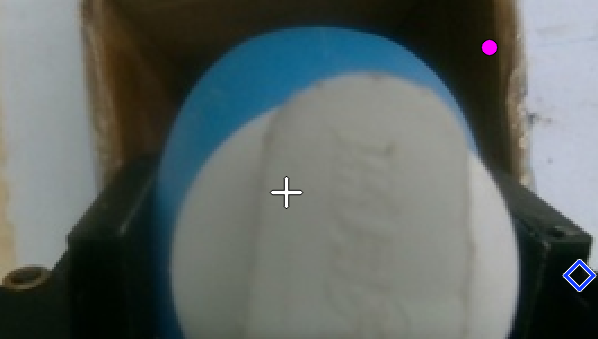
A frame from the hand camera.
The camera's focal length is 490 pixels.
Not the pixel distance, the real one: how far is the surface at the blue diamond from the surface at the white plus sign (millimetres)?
50 mm or so.
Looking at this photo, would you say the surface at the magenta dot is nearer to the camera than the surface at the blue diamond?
No
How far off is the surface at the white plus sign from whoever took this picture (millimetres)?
Roughly 64 mm.
